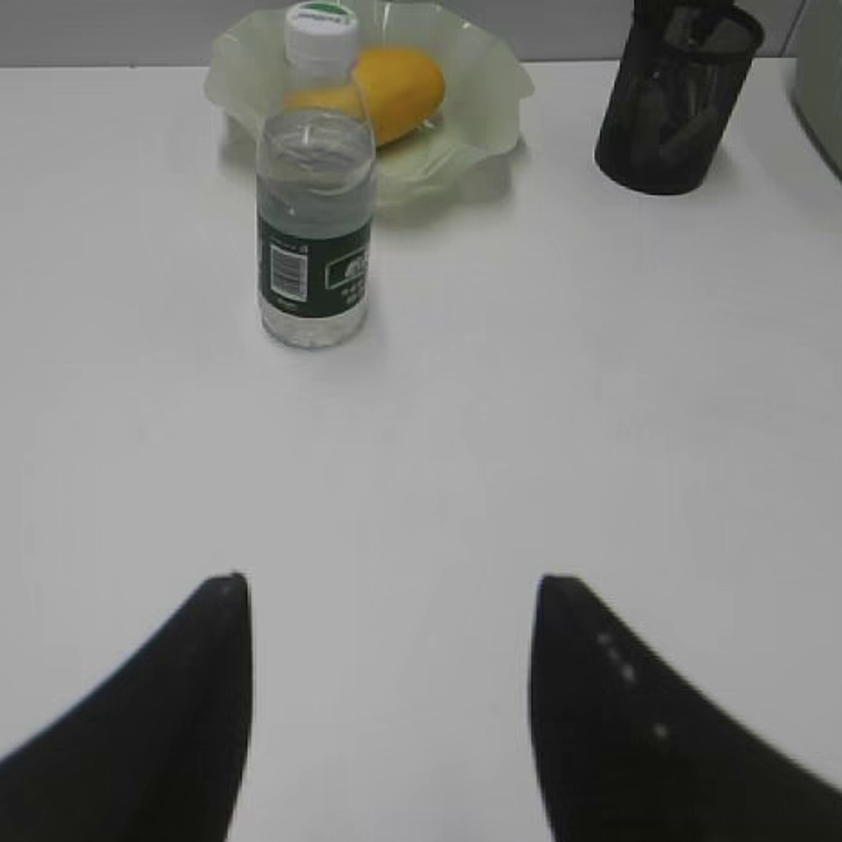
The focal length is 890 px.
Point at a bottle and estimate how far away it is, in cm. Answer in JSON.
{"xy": [317, 143], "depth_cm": 38.6}
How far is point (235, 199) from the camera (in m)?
0.555
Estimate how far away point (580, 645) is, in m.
0.097
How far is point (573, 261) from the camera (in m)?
0.536
